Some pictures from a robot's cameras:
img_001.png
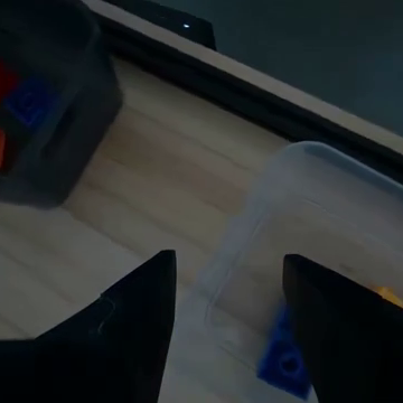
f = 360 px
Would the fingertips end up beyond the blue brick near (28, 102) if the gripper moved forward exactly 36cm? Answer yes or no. Yes
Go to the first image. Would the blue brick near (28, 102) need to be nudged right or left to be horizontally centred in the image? Right
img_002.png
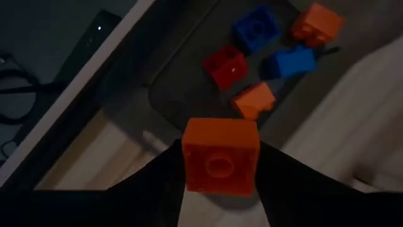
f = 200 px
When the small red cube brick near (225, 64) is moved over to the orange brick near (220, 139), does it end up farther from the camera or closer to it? Closer
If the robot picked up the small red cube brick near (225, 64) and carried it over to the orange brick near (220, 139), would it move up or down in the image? Down
